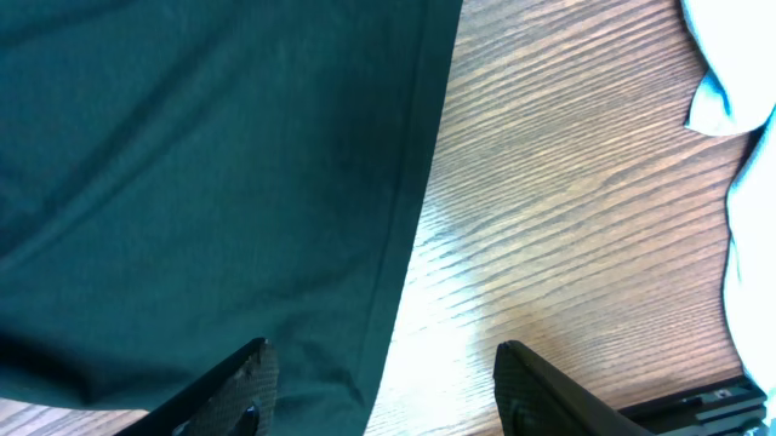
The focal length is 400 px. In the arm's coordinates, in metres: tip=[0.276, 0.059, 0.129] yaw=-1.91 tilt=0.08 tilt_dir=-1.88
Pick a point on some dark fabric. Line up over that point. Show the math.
Dark fabric: pixel (220, 125)
Spot straight below the gripper: (367, 177)
Gap right in the image ≈ -0.076 m
Gap up in the image ≈ 0.030 m
Image right, in the arm's axes = (cos(yaw), sin(yaw)) = (cos(-1.91), sin(-1.91)) = (-0.333, -0.943)
Image up, in the arm's axes = (-sin(yaw), cos(yaw)) = (0.943, -0.333)
Move = gap right * image right + gap up * image up = -0.076 * (-0.333, -0.943) + 0.030 * (0.943, -0.333) = (0.054, 0.062) m
Goal = tip + move = (0.276, 0.059) + (0.054, 0.062) = (0.330, 0.121) m
Length of the move = sqrt(0.054^2 + 0.062^2) = 0.082 m
Lined up to begin with (within 0.02 m)? 0.082 >= 0.02, so no
